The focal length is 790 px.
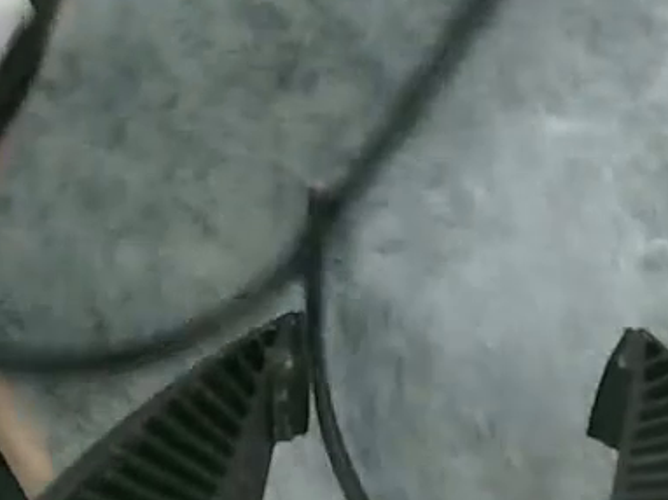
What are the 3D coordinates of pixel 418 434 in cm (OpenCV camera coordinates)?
(1.7, 3.7, 16.0)

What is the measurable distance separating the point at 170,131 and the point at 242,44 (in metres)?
0.021

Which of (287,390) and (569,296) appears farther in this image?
(569,296)

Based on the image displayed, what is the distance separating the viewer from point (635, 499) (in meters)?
0.092

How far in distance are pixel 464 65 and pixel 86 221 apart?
0.076 metres

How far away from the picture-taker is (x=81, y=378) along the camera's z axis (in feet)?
0.526

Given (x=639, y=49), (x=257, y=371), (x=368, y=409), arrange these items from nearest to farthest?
(x=257, y=371), (x=639, y=49), (x=368, y=409)

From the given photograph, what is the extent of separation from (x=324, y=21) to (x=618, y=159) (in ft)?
0.193

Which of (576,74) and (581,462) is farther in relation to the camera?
(581,462)

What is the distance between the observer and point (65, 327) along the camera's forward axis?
0.516 ft

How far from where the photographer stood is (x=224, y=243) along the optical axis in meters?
0.151

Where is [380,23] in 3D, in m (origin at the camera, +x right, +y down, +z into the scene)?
(0.008, -0.040, 0.139)

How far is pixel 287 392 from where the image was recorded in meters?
0.116

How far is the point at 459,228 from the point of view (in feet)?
0.486

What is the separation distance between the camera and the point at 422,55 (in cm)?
14.0

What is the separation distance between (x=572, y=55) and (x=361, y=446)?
8.6 centimetres

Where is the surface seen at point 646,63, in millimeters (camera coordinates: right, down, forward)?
(55, -33, 138)

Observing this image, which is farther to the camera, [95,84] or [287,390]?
[95,84]

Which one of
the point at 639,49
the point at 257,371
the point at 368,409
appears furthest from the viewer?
the point at 368,409

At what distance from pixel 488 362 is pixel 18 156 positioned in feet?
0.320

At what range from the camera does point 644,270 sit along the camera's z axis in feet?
0.487

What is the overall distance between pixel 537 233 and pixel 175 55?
0.074 m

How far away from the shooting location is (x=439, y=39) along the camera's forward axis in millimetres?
139
